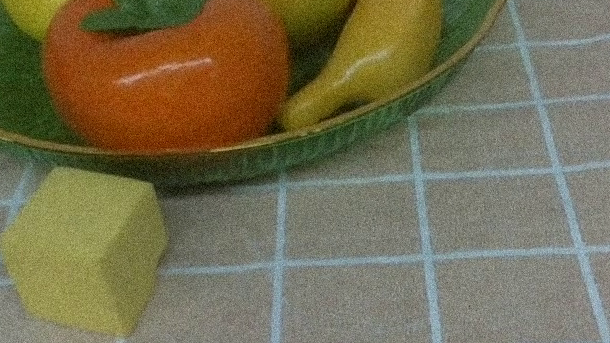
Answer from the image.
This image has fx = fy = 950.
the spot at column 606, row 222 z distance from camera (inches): 12.1
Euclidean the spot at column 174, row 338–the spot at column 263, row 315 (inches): 1.1
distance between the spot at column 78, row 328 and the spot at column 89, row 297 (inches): 0.8
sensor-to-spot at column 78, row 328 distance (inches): 11.6
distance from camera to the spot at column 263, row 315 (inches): 11.5
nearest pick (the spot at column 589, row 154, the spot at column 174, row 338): spot at column 174, row 338
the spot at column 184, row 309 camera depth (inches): 11.7
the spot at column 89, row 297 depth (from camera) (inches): 11.0
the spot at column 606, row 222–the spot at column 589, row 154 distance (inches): 1.4
